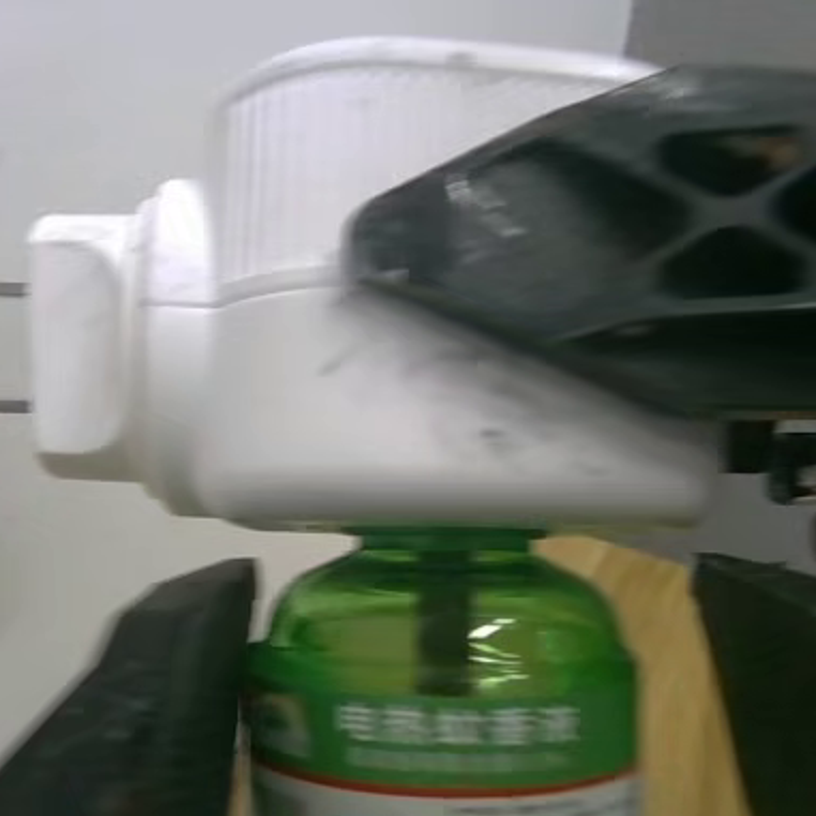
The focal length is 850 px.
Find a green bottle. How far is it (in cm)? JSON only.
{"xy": [444, 684], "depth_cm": 7.8}
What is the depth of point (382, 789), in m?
0.078
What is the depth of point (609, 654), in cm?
8.5
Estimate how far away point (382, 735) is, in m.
0.079
